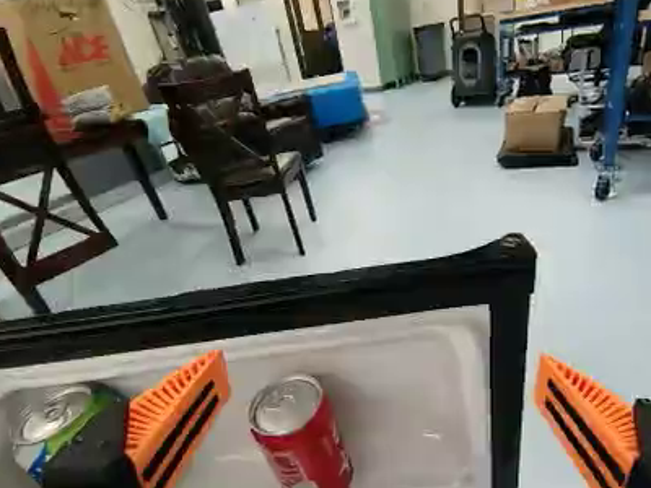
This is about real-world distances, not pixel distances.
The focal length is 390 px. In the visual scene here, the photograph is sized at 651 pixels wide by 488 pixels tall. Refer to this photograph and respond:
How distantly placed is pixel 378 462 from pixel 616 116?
2.216m

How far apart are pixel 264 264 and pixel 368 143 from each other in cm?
230.0

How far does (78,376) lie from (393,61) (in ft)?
25.576

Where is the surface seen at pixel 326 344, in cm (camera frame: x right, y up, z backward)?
(0.1, -7.2, -27.7)

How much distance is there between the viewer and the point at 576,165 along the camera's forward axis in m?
2.446

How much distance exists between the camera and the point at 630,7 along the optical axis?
157.2cm

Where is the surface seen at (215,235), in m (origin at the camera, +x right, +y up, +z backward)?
(-0.690, 0.048, -2.664)

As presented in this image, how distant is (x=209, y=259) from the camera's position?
2.359 meters

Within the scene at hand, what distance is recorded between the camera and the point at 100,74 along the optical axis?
7.795 ft

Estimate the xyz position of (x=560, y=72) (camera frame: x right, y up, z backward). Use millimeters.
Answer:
(2656, 1950, -4172)

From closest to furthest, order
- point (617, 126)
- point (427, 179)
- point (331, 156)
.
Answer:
1. point (617, 126)
2. point (427, 179)
3. point (331, 156)

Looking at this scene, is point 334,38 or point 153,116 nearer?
point 153,116

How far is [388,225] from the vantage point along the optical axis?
2237 millimetres

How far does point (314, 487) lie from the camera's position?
0.910 feet

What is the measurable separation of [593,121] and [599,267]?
179.8 centimetres

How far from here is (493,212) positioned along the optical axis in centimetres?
210.3

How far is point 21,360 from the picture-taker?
1.063ft

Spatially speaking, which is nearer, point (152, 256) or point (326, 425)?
point (326, 425)

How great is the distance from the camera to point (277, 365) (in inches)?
11.72

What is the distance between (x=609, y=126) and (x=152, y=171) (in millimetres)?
3965

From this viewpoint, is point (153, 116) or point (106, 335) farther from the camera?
point (153, 116)

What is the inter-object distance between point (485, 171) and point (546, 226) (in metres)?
0.963

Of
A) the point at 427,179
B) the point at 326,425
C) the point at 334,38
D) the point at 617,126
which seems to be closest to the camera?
the point at 326,425
